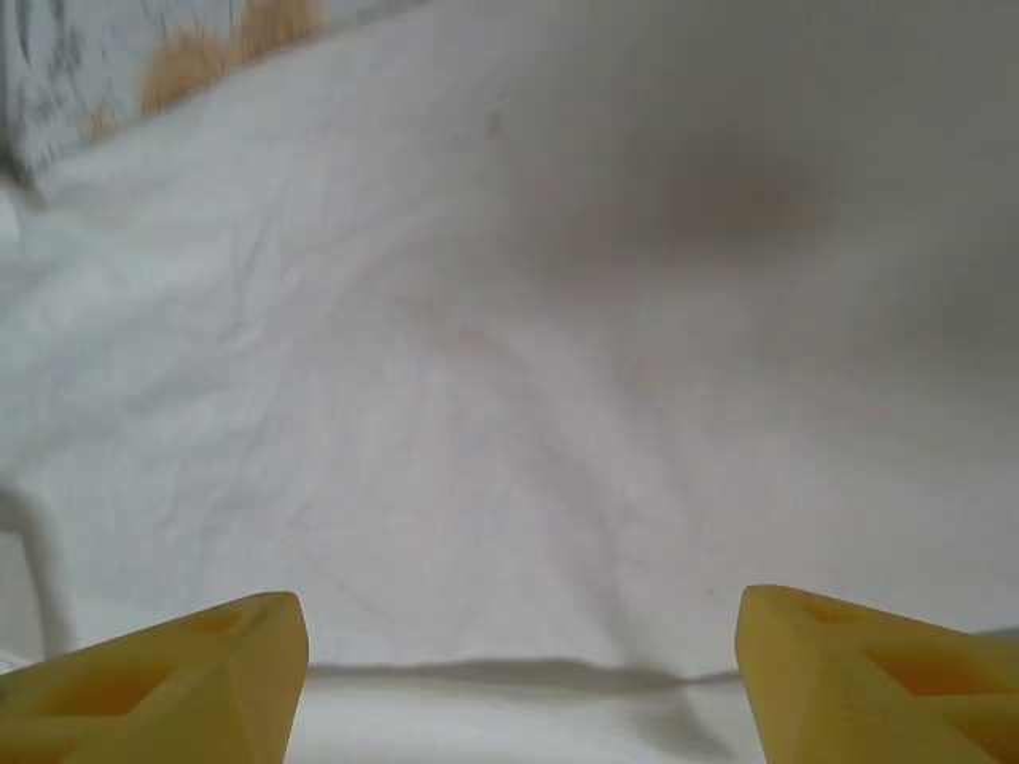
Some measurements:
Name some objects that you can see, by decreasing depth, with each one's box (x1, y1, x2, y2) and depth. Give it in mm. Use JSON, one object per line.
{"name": "white plastic object", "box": [0, 181, 21, 244], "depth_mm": 242}
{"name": "white sheet", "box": [0, 0, 1019, 678], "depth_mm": 170}

